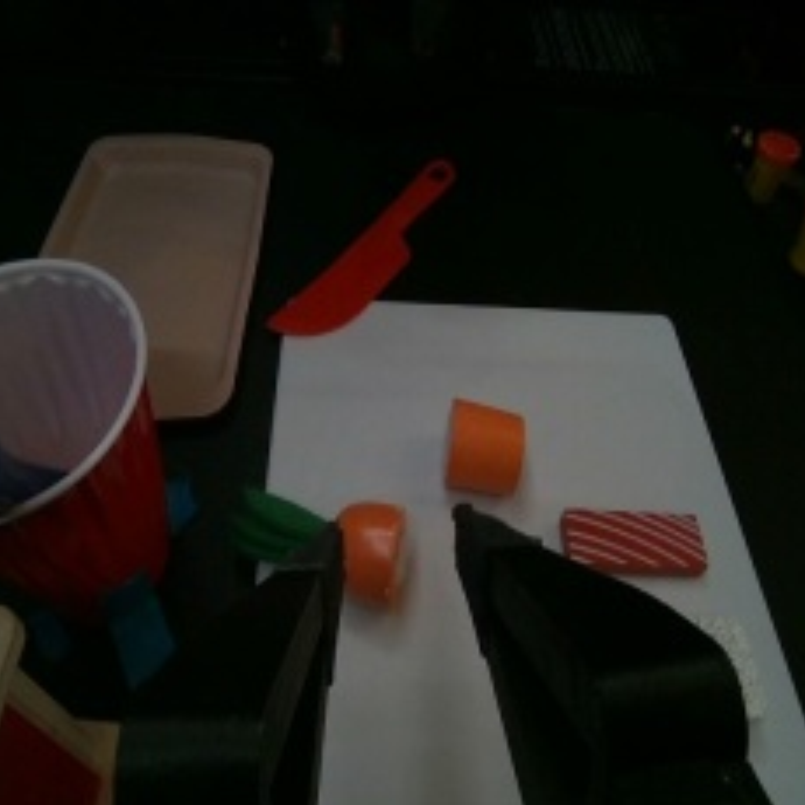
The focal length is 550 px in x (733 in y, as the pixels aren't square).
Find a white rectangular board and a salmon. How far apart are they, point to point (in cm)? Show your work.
White rectangular board: pixel (638, 386), depth ≈ 35.2 cm
Salmon: pixel (631, 537), depth ≈ 28.8 cm
Offset in the image plane ≈ 7.3 cm
Depth offset = 35.2 - 28.8 = 6.4 cm
Total distance = √(offset in the image plane² + depth offset²) = √(7.3² + 6.4²) = 9.7 cm
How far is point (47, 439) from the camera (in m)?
0.271
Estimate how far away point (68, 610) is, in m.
0.248
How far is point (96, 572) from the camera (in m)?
0.231
